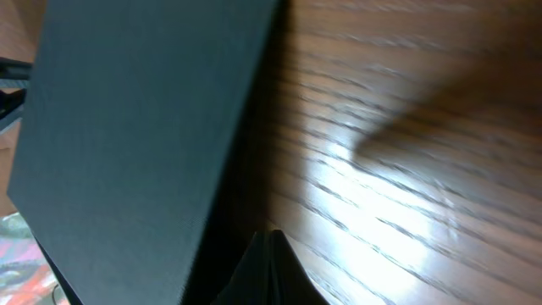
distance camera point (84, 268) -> Approximately 14.7cm.
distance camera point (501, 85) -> Approximately 7.1cm.
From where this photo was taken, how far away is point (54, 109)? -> Somewhere near 17.5cm.
